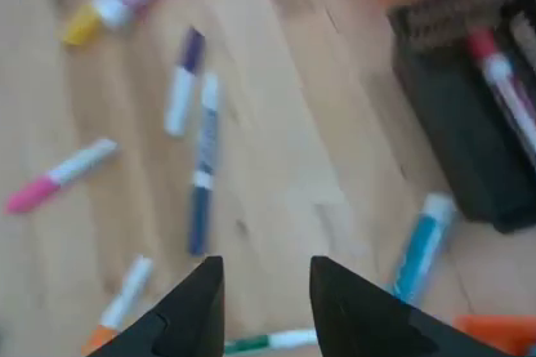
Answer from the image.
**Question:** Is the red marker located at (516, 93) on the right-hand or left-hand side of the dark blue marker located at (199, 209) in this picture?
**Answer:** right

**Question:** To place the red marker located at (516, 93) at the dark blue marker located at (199, 209), would a person move it down or up in the picture?
**Answer:** down

